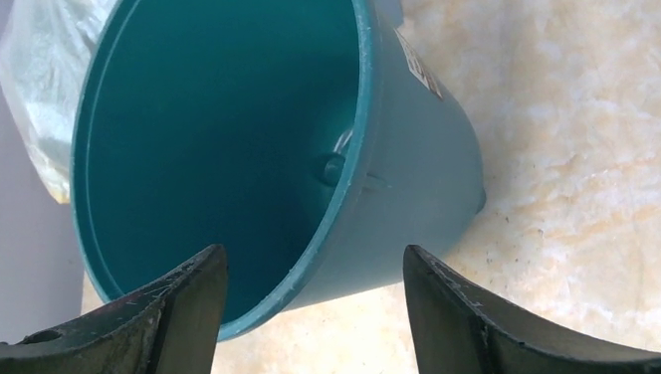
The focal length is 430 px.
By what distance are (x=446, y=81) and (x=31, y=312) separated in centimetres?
82.1

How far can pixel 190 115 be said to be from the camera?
35.9 centimetres

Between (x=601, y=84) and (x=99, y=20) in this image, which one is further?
(x=99, y=20)

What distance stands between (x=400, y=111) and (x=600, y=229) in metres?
0.246

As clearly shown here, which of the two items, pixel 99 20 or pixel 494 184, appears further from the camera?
pixel 99 20

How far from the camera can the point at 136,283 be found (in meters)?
0.282

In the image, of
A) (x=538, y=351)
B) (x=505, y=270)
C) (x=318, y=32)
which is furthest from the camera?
(x=505, y=270)

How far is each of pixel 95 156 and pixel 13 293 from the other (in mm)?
635

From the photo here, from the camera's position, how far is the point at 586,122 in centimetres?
36.8

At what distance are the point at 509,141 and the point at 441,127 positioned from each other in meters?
0.163

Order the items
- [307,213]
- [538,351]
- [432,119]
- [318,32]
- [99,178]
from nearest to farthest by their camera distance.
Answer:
[538,351] → [432,119] → [99,178] → [318,32] → [307,213]

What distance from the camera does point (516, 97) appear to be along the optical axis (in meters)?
0.403

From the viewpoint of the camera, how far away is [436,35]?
1.503 feet

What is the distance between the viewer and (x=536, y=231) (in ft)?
1.242

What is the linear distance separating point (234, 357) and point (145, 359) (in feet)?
1.727

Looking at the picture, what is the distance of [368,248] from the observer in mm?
235

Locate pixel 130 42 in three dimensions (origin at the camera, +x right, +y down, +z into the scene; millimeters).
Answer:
(-144, -105, 309)

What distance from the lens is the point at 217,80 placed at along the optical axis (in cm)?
36.1

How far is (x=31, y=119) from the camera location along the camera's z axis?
0.513m

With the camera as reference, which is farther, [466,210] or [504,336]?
[466,210]

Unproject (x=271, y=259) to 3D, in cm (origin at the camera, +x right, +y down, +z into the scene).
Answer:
(-5.3, 6.4, 38.4)

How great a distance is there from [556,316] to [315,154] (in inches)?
10.51

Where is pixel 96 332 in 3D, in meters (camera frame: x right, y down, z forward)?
(-0.040, 0.025, 0.072)
